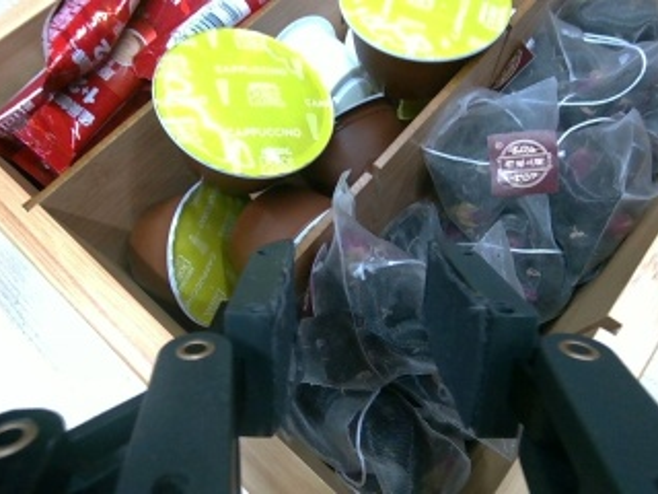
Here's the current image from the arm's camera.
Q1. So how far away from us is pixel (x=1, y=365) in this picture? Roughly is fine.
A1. Estimated at 18 cm.

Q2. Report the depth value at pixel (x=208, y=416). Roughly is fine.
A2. Maybe 5 cm.

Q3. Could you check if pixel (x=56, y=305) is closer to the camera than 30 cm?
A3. Yes.

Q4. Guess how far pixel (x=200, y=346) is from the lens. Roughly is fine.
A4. Looks like 7 cm.

